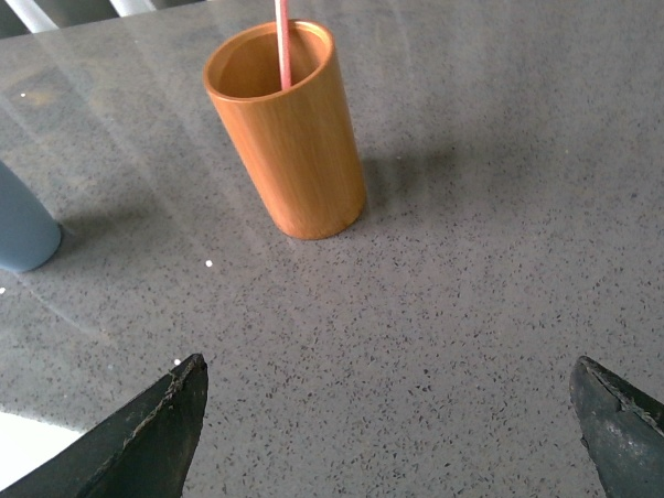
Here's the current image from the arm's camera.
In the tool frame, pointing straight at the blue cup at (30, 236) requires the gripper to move down.
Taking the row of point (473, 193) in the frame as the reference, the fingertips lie below it.
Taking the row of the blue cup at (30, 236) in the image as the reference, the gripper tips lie below it.
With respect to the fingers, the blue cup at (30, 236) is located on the left.
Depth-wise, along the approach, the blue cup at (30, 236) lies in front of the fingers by 24 cm.
